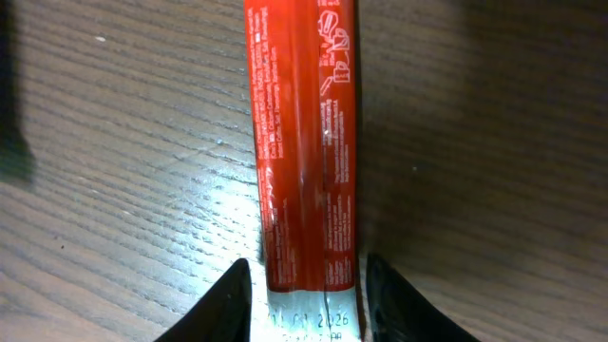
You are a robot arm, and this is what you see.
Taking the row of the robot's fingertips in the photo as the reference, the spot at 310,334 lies below it.
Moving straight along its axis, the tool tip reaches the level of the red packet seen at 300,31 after 1.7 centimetres.
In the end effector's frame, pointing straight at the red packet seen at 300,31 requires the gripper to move up.
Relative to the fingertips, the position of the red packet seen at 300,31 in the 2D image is higher.
